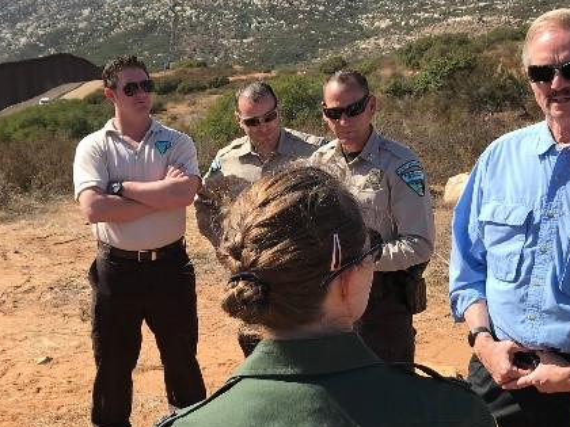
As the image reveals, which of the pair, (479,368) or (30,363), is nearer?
(479,368)

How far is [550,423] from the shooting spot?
241 cm

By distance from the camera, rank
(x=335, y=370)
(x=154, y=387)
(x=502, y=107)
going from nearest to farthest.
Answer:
(x=335, y=370), (x=154, y=387), (x=502, y=107)

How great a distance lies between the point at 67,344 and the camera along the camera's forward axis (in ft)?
20.6

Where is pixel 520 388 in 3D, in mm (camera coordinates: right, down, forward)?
(780, 580, 2432)

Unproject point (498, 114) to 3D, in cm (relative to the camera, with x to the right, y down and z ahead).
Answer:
(414, -191, 1452)

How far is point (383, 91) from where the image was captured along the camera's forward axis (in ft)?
68.6

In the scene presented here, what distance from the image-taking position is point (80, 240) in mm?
9833

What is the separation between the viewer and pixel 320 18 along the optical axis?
200 ft

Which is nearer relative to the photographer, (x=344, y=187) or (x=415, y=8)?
(x=344, y=187)

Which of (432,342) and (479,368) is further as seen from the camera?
(432,342)

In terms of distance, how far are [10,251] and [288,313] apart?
8.90m

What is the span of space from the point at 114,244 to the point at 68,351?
2773 mm

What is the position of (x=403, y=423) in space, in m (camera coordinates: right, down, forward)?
(0.18, 0.32, 1.12)

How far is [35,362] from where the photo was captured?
5.95 m

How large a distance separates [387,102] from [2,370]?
12.9 metres

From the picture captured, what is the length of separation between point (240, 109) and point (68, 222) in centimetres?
754

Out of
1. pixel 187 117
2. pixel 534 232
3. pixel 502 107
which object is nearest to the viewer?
pixel 534 232

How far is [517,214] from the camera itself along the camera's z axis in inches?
96.6

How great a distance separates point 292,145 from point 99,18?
80.8m

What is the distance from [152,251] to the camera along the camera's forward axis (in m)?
3.77

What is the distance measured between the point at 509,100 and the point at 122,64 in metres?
12.7

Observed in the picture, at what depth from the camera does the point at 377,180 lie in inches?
131
